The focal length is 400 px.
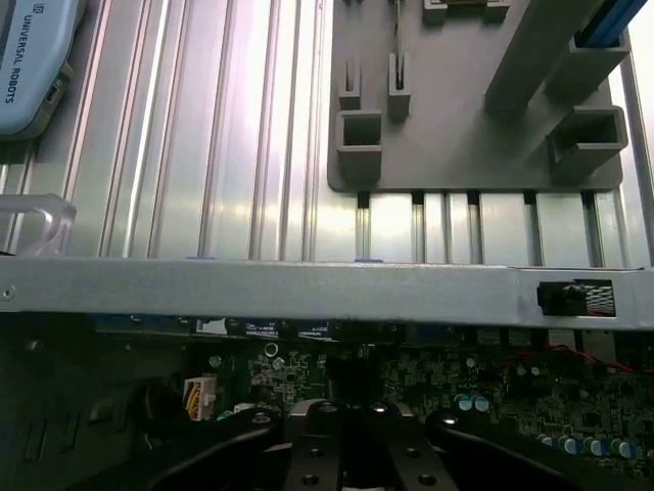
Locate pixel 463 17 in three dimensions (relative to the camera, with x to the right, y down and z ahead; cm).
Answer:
(11.2, -18.9, 32.5)

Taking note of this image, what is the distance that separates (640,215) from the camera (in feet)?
0.921

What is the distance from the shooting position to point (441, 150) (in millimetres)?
299

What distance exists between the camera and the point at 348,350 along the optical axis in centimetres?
25.5

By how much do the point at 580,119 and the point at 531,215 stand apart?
0.069m

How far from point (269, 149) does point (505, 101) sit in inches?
7.09

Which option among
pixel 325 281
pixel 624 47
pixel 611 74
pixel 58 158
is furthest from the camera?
pixel 58 158

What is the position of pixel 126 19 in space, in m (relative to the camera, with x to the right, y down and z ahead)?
(-0.180, -0.208, 0.359)

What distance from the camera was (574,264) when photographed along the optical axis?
10.86 inches

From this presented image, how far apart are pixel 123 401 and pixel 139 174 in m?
0.194

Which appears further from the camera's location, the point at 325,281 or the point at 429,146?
the point at 429,146

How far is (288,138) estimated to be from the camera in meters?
0.319

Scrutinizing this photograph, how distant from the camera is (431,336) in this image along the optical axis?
14.5 centimetres

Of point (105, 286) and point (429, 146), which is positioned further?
point (429, 146)

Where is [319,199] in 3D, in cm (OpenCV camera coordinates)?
(-0.5, -3.8, 30.5)

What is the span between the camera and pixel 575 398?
0.235 m

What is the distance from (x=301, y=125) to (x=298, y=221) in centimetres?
8.0

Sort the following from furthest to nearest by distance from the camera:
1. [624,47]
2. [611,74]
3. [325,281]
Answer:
[611,74] > [624,47] > [325,281]

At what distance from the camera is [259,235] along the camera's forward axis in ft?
0.990

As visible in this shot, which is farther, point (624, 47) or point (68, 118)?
point (68, 118)

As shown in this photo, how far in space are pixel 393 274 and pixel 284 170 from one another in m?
0.218

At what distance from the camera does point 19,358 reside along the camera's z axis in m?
0.135

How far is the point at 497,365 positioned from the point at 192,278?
0.655ft
